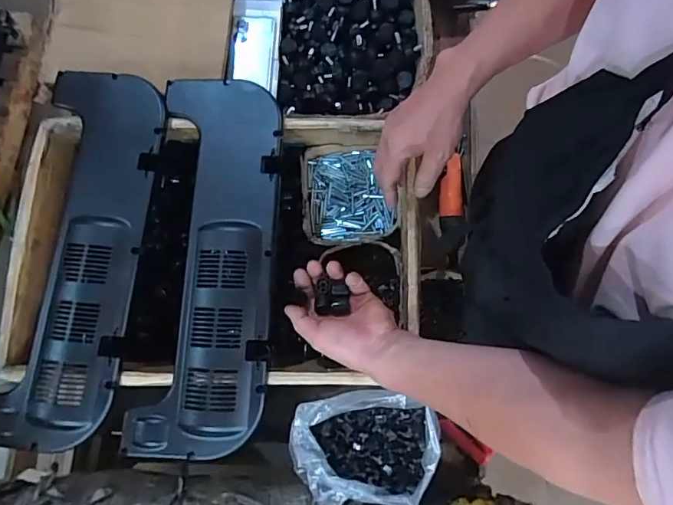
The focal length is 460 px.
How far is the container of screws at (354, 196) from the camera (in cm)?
73.5
